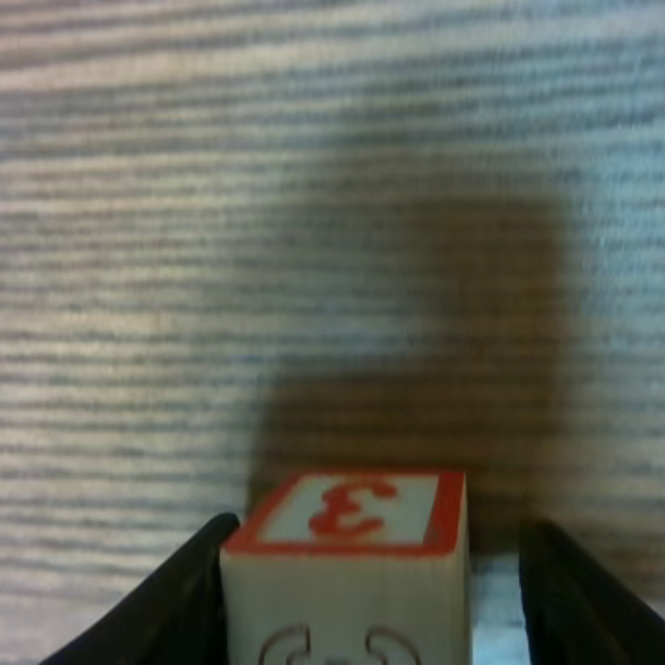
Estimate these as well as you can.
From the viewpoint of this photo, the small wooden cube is 2.8 in away.
